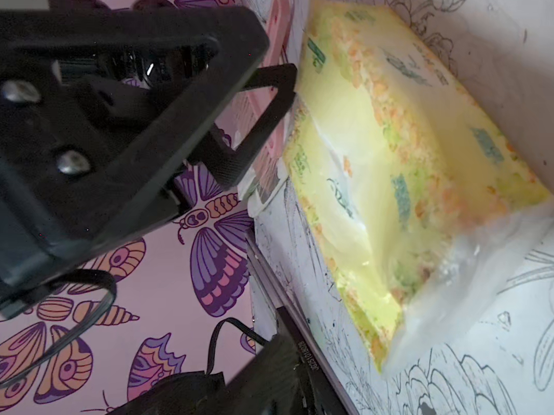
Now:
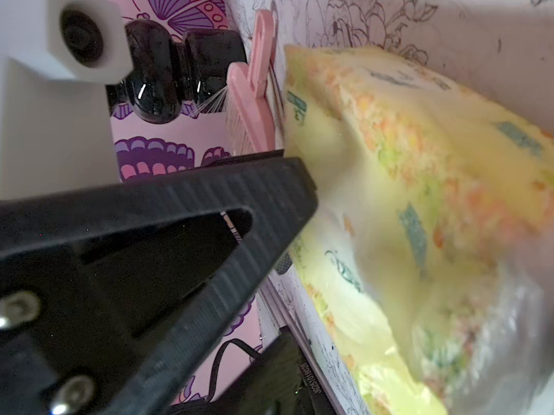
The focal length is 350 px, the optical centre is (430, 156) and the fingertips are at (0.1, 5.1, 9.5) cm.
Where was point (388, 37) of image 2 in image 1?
[414, 25]
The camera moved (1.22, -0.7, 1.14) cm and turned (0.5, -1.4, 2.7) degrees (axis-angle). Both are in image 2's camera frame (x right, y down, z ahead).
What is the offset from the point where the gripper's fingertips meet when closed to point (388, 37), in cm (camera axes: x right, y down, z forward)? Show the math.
Same point in image 1: (414, 25)
Lens distortion: small
With the camera's turn undone = (414, 25) rotated by (-0.5, 1.4, -2.7) degrees = (417, 29)
Parallax in x = 417 - 388 = 29 px
Pixels from centre = 417 - 430 = -13 px
Depth = (focal length × move right - pixels from centre × move ahead) / parallax = (350 × 1.22 - (-13) × 1.14) / 29 = (427 - (-14.82)) / 29 = 441.82 / 29 = 15.2 cm
Right of the camera ≈ -1.8 cm
Down from the camera ≈ -4.8 cm
From the fingertips = (right, down, depth) - fingertips = (-1.8, -4.8, 15.2) - (0.1, 5.1, 9.5) = (-1.9, -9.9, 5.7) cm
Between the fingers? no
